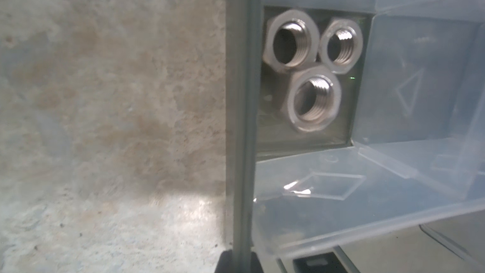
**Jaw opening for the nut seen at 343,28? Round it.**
Best guess: 2 cm.

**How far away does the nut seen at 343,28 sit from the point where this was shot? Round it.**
10 cm.

